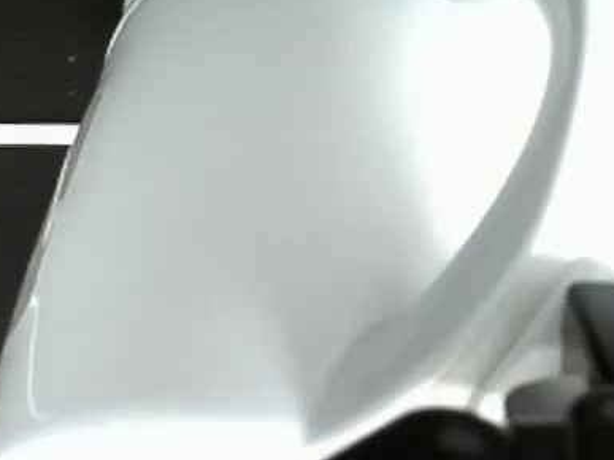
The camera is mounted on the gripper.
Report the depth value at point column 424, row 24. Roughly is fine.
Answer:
10 inches
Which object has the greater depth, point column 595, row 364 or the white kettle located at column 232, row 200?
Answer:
the white kettle located at column 232, row 200
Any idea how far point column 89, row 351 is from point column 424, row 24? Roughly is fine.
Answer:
4 inches
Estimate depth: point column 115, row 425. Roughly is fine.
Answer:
8 inches
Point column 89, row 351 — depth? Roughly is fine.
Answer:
8 inches
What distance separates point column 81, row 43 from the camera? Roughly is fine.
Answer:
14 inches
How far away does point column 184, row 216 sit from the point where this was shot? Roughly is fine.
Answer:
9 inches
